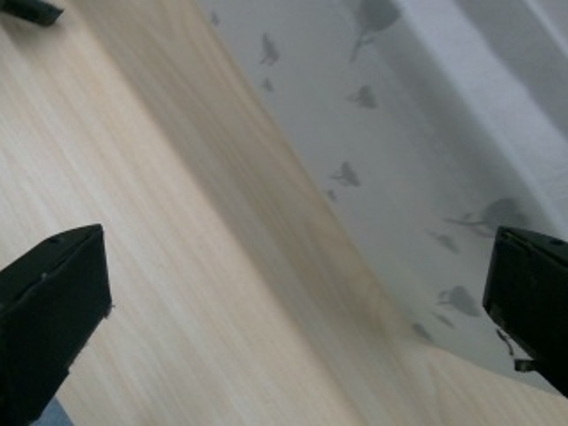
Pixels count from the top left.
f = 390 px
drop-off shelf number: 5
Query: What's the range from the camera to the point at (347, 300) (centimeters)?
Result: about 32.5 cm
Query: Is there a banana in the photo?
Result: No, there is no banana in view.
Query: From this vantage point, how far off is the point at (457, 173) (centimeters)?
Result: about 16.1 cm
Query: Find which of the point at (380, 134) and the point at (71, 59) lies farther from the camera.
Result: the point at (71, 59)
Query: I'd like the distance from the camera to the point at (380, 50). Measure in centimeters.
Result: about 15.8 cm
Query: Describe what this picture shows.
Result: A pale wood-grain surface lies beside a whitish sheer fabric with grey plant-like shapes on it, with dark gripper fingers at the left and right edges.
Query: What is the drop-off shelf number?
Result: Shelf number 5.
